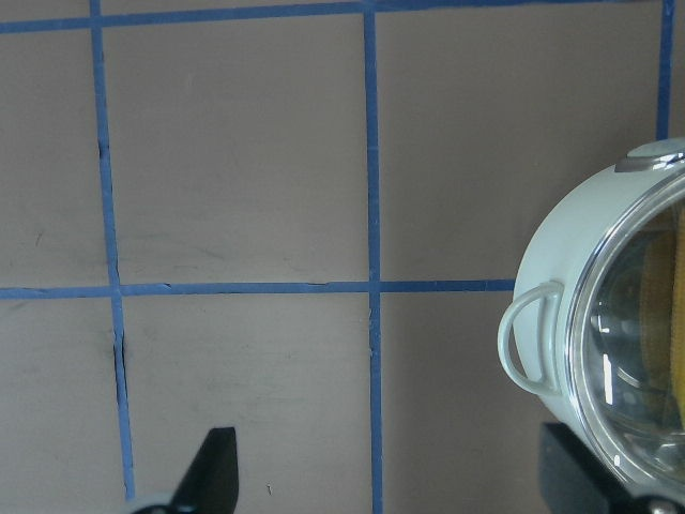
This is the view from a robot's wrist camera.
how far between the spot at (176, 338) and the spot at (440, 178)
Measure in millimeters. Straight line: 282 mm.
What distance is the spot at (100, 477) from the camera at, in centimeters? I'd estimate 48.3 cm.
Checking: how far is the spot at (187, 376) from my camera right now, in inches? It's about 18.3 in away.
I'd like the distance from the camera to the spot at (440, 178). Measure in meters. Around 0.427 m.
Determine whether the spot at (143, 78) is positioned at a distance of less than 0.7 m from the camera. Yes.
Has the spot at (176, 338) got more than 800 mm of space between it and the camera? No.
